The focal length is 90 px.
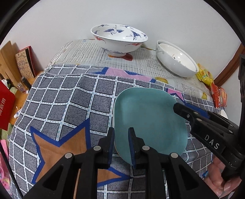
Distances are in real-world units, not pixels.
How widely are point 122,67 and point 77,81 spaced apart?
13.2 cm

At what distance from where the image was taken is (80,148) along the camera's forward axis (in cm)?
12.9

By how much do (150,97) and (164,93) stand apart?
0.108 feet

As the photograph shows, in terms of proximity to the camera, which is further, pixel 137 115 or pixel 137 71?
pixel 137 71

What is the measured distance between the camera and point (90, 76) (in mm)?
204

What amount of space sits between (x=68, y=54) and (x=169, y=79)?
344 millimetres

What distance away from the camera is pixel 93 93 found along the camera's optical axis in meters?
0.19

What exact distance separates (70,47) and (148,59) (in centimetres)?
30.2

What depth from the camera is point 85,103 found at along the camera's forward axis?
174 millimetres

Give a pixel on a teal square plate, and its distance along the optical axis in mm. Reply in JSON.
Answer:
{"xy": [150, 120], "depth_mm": 175}

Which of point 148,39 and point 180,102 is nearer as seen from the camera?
point 180,102

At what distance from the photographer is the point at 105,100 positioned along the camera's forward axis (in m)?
0.19

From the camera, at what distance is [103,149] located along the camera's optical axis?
0.08 metres

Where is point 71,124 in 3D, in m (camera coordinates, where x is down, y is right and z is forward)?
(0.030, -0.084, 0.142)

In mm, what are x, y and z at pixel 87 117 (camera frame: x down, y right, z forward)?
(20, -62, 164)

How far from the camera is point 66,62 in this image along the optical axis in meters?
0.23

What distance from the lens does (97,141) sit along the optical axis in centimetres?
15.0

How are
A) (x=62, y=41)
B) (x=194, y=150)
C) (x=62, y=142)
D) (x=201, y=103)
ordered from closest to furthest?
(x=62, y=142), (x=194, y=150), (x=201, y=103), (x=62, y=41)
